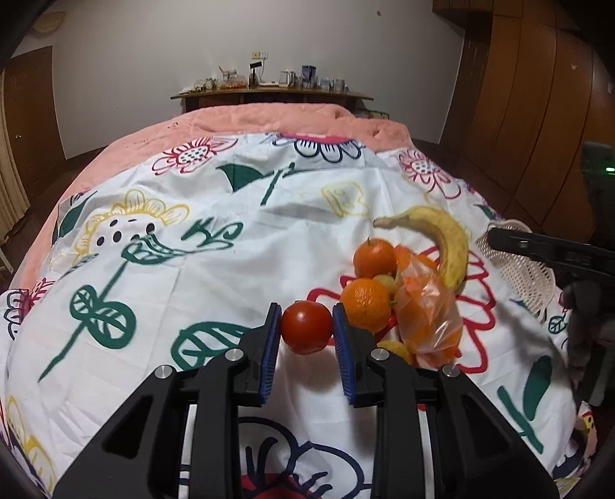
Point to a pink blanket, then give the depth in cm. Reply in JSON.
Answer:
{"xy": [268, 119], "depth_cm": 76.1}

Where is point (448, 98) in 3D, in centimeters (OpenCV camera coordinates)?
(205.4, -218.8, 238.3)

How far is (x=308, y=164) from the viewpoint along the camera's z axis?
0.39 metres

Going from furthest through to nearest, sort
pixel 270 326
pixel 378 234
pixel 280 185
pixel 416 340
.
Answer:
pixel 280 185 > pixel 378 234 > pixel 416 340 > pixel 270 326

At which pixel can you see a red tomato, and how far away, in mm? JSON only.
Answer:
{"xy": [306, 326], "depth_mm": 111}

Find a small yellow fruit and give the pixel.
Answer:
(385,282)

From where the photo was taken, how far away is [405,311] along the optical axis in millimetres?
137

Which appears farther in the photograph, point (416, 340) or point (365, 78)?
point (365, 78)

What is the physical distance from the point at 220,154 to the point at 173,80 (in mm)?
2625

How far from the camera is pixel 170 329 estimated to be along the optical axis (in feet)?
0.37

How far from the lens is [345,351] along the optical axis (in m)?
0.08

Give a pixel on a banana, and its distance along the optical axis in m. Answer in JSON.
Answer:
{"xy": [445, 242], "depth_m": 0.209}

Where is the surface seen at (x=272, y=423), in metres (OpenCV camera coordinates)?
(-0.016, 0.087, 0.096)

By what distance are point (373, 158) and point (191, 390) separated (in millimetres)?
466

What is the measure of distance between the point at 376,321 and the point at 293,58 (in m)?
2.83

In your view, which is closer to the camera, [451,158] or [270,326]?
[270,326]

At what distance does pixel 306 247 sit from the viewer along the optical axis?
216 millimetres

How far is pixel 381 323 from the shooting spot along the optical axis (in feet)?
0.49

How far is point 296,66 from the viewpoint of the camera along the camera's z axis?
80.30 inches

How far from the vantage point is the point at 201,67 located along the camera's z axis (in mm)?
1830

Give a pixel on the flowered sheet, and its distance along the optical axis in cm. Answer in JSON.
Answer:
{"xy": [230, 268], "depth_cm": 16.6}

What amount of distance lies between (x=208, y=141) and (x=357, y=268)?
0.50m
